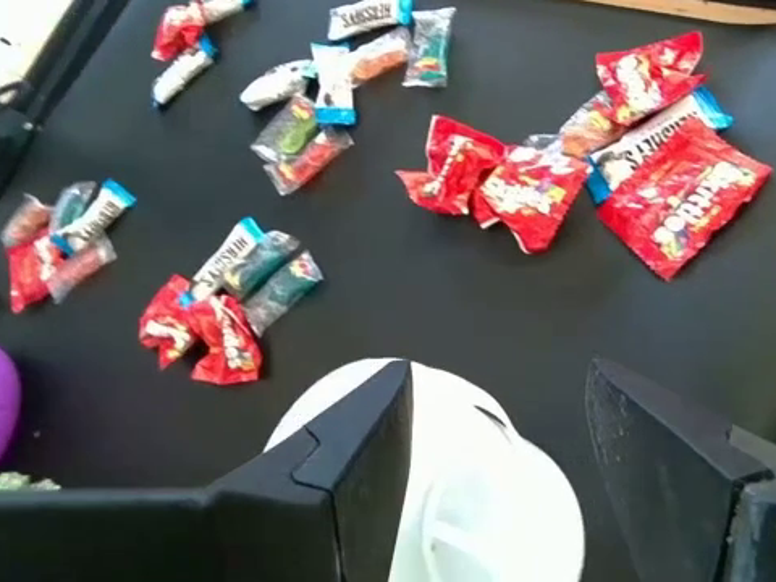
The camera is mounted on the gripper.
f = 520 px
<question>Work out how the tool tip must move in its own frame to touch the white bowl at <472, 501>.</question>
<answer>Left: 0.2 centimeters, down: 17.6 centimeters, forward: 15.5 centimeters.</answer>
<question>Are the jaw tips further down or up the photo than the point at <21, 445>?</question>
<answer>Up.</answer>
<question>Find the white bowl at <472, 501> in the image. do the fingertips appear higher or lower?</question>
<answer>Higher.</answer>
